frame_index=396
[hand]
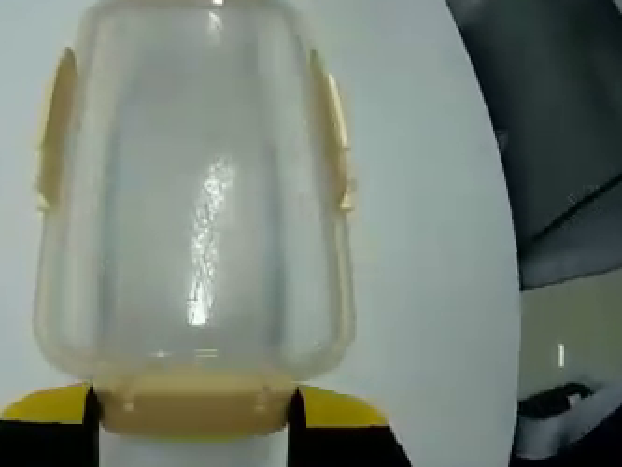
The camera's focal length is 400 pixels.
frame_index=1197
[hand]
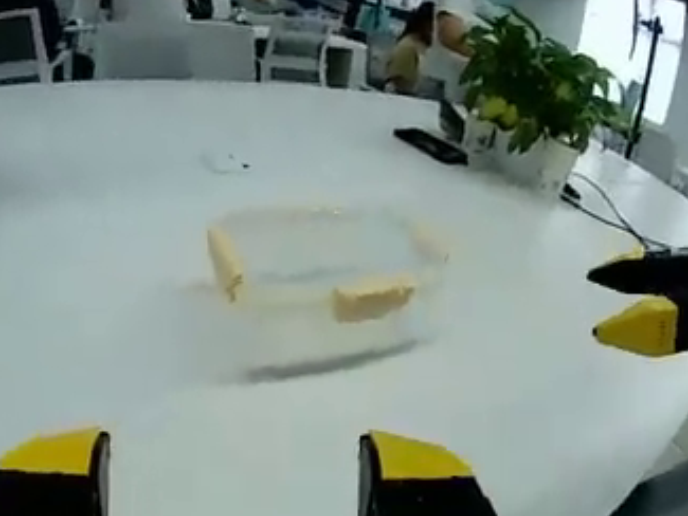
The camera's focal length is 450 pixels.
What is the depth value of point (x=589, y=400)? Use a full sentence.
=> The estimated depth of point (x=589, y=400) from the camera is 36 centimetres.
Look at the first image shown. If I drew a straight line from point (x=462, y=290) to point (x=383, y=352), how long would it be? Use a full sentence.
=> The distance separating point (x=462, y=290) and point (x=383, y=352) is roughly 8 centimetres.
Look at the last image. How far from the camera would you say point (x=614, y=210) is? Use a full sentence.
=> The distance from the camera to point (x=614, y=210) is 90 centimetres.
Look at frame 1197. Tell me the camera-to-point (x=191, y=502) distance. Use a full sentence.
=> In camera coordinates, point (x=191, y=502) has a depth of 21 centimetres.
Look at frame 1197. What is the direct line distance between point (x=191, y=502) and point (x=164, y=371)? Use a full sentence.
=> As the crow flies, point (x=191, y=502) to point (x=164, y=371) is 10 centimetres.
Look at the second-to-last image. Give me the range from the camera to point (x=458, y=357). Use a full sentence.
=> Relative to the camera, point (x=458, y=357) sits at a depth of 26 centimetres.
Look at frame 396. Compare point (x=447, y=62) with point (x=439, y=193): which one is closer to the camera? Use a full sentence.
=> Checking point (x=447, y=62) against point (x=439, y=193), the one with less depth is point (x=439, y=193).
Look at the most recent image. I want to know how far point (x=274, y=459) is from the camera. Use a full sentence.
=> Looking through the camera, point (x=274, y=459) is about 25 centimetres away.
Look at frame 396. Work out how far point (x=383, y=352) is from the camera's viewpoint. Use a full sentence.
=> The camera is separated from point (x=383, y=352) by 25 centimetres.
